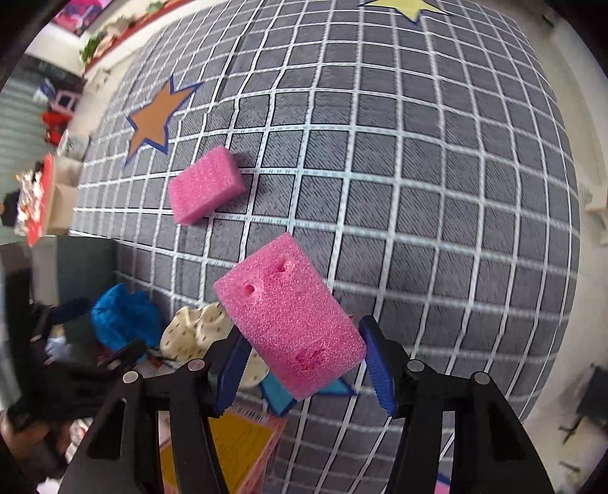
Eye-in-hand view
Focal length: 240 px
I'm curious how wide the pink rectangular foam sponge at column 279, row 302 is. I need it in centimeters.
4.4 cm
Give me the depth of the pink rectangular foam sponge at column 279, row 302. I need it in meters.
0.103 m
